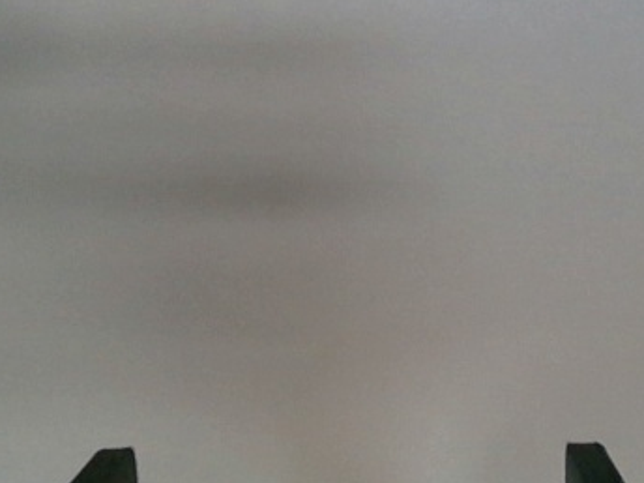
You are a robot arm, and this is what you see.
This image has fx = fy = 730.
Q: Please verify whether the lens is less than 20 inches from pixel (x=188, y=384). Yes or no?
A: no
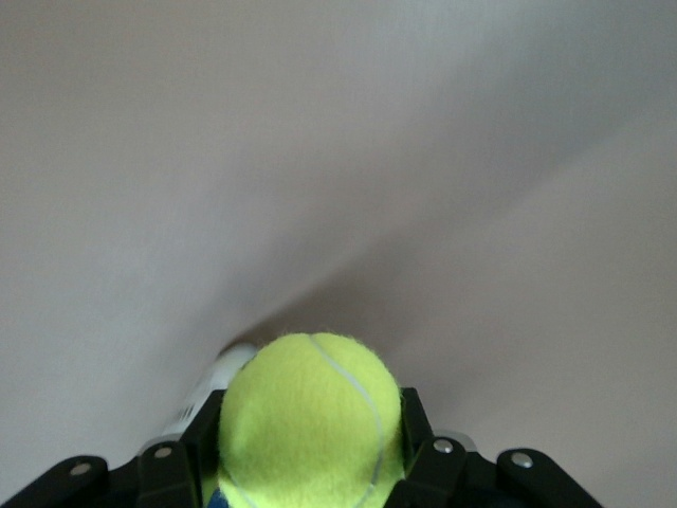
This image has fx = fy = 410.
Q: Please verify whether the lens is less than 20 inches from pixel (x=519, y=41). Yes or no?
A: yes
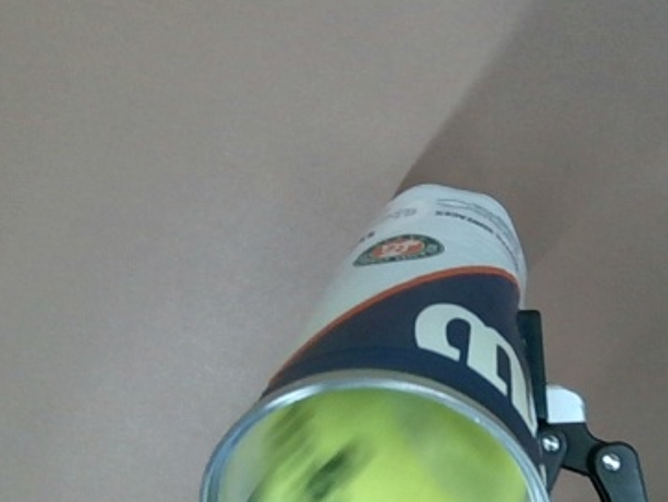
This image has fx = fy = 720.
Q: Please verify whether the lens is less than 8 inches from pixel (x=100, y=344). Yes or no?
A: no
